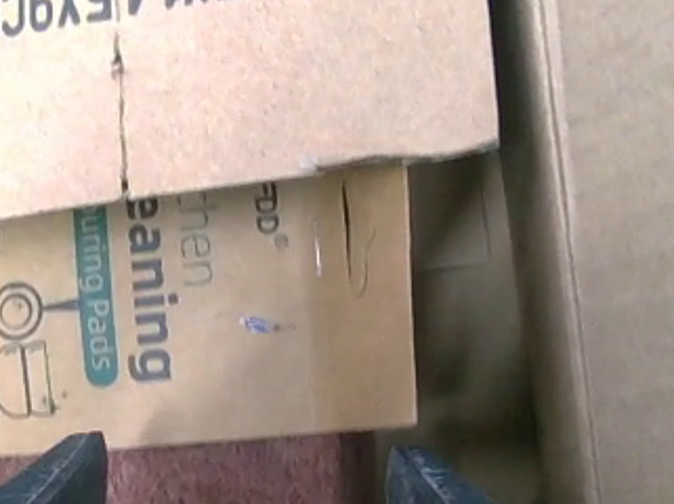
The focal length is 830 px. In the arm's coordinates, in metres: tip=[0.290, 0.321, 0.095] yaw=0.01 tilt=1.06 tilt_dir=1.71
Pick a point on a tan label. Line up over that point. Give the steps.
Tan label: at (286, 358)
Spot straight below the gripper: (263, 470)
Gap right in the picture ≈ 0.005 m
Gap up in the picture ≈ 0.022 m
Picture right, in the arm's axes = (cos(yaw), sin(yaw)) = (cos(0.01), sin(0.01)) = (1.000, 0.010)
Picture up, in the arm's axes = (-sin(yaw), cos(yaw)) = (-0.010, 1.000)
Move = gap right × picture right + gap up × picture up = 0.005 × (1.000, 0.010) + 0.022 × (-0.010, 1.000) = (0.005, 0.022) m
Goal = tip + move = (0.290, 0.321) + (0.005, 0.022) = (0.295, 0.343) m
Distance to move = √(0.005² + 0.022²) = 0.023 m
Lined up to begin with (within 0.02 m)? 0.023 ≥ 0.02, so no
